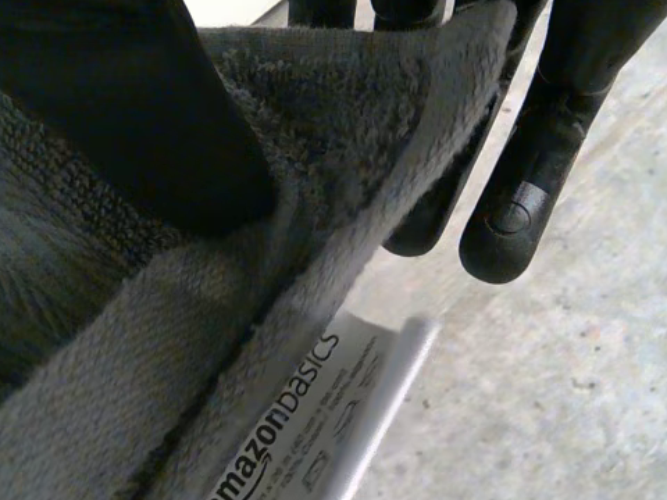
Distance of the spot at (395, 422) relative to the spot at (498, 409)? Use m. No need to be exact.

It's about 0.12 meters.

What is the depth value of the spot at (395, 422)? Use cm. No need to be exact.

Roughly 64 centimeters.

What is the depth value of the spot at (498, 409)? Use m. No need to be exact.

About 0.62 meters from the camera.

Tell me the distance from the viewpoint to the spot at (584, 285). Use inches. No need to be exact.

26 inches, roughly.

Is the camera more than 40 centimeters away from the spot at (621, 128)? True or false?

True

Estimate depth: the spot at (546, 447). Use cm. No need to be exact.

The depth is 59 centimeters.

